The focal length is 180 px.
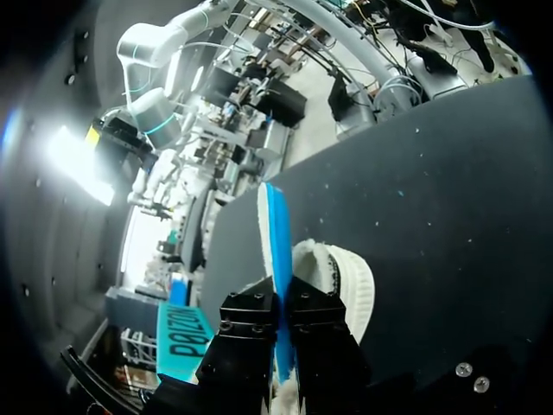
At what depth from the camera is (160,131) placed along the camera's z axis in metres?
0.36

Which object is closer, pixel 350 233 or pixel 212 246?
pixel 350 233

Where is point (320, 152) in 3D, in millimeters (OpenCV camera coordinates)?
(56, -87, 251)

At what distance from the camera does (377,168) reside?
163mm

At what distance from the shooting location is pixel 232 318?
7.5 centimetres

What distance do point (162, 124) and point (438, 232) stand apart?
544 millimetres

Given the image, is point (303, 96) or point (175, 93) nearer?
point (303, 96)

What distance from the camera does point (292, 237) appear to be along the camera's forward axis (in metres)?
0.24

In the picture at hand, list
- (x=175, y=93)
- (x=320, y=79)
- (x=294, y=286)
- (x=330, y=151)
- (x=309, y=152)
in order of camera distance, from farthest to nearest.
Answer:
(x=175, y=93)
(x=320, y=79)
(x=309, y=152)
(x=330, y=151)
(x=294, y=286)

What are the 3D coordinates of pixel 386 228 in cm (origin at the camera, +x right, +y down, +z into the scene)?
(9.0, 1.4, 13.8)

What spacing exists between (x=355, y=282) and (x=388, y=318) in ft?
0.17

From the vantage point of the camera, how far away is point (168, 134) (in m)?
0.38

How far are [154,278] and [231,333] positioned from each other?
17.725 feet

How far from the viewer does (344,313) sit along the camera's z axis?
0.241 ft

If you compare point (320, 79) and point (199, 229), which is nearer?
point (199, 229)

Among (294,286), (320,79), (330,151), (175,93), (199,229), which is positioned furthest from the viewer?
(175,93)

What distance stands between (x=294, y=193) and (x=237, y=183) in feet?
9.89

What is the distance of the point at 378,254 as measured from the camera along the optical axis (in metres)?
0.14

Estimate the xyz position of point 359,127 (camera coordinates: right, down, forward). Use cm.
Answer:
(39.4, -42.9, 78.9)

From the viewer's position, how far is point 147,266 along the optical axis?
3784mm

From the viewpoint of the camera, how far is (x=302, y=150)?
1724mm

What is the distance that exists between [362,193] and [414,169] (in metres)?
0.06

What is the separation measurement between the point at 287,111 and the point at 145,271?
5.01m
